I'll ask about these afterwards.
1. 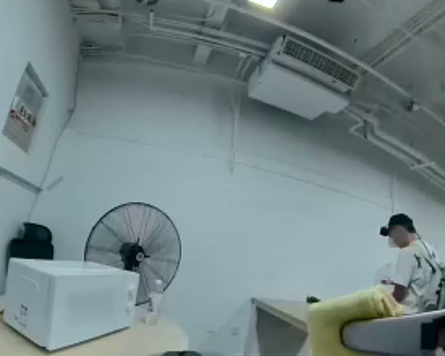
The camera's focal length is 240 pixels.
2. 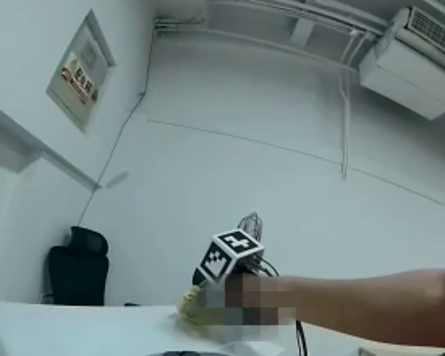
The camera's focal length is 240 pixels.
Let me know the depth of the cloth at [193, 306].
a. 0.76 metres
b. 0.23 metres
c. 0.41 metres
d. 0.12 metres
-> c
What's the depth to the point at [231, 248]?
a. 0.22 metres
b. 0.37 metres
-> b
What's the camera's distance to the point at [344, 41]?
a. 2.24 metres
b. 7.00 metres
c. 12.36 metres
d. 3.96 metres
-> a
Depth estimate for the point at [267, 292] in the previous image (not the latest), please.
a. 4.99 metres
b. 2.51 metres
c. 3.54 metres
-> b
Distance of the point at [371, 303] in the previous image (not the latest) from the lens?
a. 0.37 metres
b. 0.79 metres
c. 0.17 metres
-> c
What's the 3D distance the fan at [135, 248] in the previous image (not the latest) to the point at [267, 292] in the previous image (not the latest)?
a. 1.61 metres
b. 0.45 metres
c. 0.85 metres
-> a
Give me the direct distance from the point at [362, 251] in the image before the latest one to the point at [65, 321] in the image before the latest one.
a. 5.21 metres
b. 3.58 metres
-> b
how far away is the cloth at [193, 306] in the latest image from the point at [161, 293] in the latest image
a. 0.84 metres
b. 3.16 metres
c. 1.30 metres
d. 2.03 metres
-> c
